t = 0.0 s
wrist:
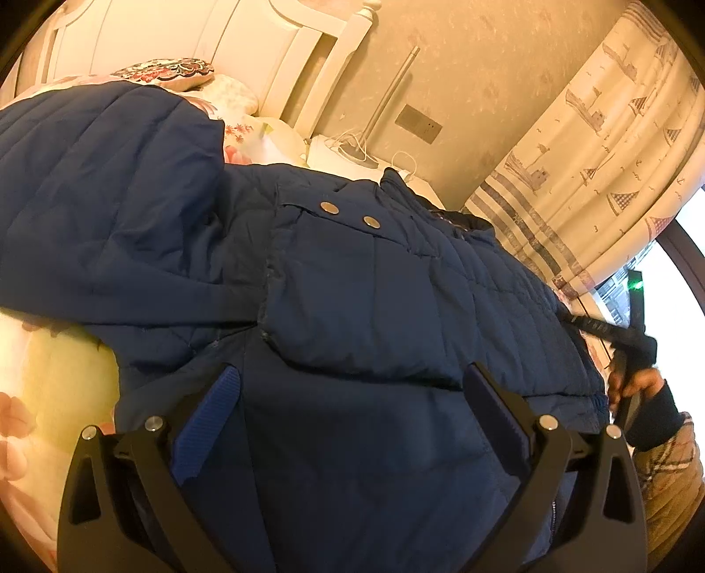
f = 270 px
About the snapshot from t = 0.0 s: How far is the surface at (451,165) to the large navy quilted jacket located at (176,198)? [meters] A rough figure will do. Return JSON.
{"answer_m": 1.15}
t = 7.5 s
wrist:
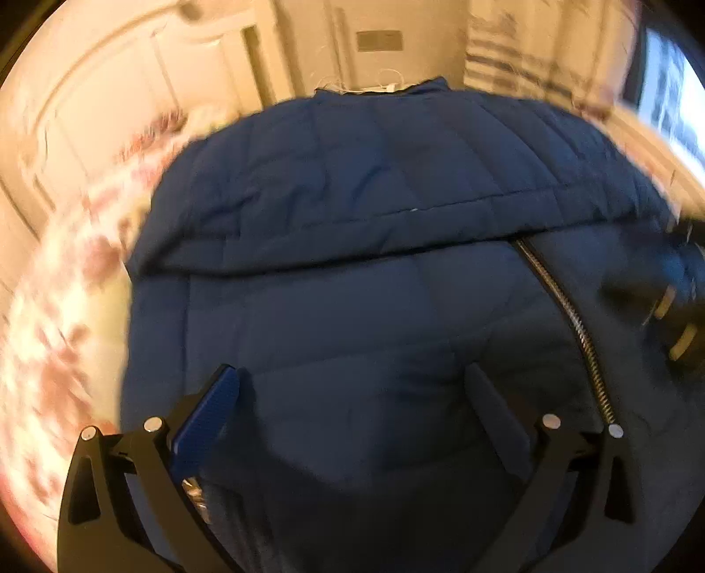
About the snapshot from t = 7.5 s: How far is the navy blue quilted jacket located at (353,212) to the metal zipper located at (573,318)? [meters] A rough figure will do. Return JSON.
{"answer_m": 0.13}
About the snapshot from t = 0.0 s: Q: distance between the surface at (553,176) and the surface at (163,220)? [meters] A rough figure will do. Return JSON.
{"answer_m": 1.02}
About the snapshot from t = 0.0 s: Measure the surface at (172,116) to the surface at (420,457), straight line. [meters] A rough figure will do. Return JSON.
{"answer_m": 0.21}
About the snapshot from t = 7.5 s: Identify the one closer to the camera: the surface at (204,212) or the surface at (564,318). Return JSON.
{"answer": "surface at (564,318)"}
